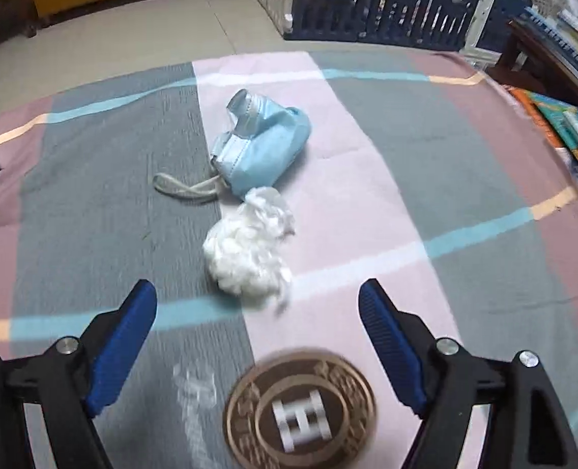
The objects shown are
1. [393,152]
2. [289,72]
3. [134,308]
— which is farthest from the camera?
[289,72]

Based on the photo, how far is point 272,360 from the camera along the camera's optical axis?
6.37 inches

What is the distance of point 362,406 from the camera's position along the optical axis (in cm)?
15.4

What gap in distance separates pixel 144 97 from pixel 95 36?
1.55 m

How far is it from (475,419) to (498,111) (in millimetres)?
366

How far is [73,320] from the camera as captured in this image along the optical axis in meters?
0.15

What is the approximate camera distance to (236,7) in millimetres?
1414

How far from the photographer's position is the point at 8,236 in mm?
161

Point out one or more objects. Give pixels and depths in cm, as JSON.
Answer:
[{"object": "crumpled white tissue", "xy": [249, 249], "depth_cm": 16.1}, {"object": "striped cloth", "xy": [422, 160], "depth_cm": 25.2}, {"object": "light blue face mask", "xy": [264, 148], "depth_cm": 19.4}, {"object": "round brown logo", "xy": [299, 414], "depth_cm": 14.9}]

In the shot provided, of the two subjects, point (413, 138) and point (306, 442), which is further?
point (413, 138)

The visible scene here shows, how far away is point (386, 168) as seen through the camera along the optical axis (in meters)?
0.24

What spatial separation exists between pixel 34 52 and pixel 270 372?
6.477 ft

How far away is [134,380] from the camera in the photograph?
0.467ft

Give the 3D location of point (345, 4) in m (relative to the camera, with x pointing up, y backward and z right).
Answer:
(1.023, -1.118, 0.286)

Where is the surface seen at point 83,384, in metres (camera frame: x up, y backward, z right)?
(-0.040, -0.060, -0.050)

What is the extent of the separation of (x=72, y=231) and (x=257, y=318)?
0.447 ft

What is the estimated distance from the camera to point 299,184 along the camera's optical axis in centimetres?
22.0

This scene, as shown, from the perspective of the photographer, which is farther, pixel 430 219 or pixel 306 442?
pixel 430 219
